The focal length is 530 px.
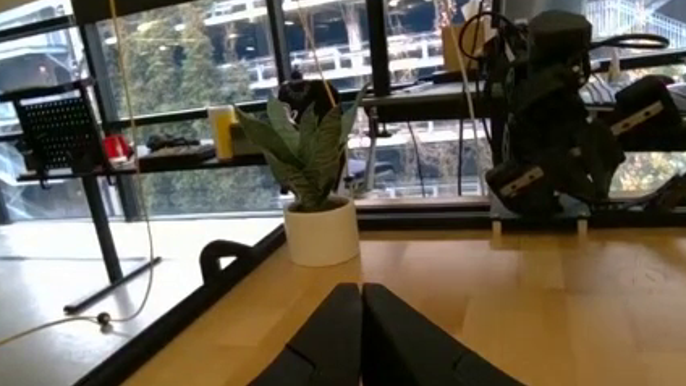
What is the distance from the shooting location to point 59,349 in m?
2.403

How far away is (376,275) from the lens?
64.6cm

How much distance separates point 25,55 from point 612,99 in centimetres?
453.1

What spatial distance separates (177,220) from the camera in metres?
3.932

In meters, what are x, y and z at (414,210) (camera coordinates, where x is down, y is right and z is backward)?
(0.030, 0.114, -0.849)

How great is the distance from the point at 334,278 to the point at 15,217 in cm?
482.3

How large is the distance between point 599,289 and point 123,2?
3.815 meters

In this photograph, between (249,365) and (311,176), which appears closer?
(249,365)

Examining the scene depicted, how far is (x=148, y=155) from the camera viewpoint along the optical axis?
243.4 centimetres

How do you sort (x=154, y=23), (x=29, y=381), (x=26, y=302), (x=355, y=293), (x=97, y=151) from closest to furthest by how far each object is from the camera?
(x=355, y=293), (x=29, y=381), (x=97, y=151), (x=26, y=302), (x=154, y=23)

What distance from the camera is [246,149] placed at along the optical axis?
7.072 ft

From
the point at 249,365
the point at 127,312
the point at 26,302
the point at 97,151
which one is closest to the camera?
the point at 249,365

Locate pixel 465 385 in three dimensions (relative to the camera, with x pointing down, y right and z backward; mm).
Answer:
(24, 15, -64)

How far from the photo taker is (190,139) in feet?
8.581

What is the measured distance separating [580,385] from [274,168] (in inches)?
17.30

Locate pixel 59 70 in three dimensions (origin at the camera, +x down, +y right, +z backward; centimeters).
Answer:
(-95.0, -220.0, -396.3)

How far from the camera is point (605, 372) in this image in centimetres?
41.2

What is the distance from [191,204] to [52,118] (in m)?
1.504

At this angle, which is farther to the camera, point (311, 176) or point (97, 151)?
point (97, 151)

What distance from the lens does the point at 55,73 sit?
13.068 feet

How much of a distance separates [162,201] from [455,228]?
3.457 metres

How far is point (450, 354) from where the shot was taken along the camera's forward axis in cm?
7.3

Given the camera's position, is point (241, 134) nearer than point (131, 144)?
Yes
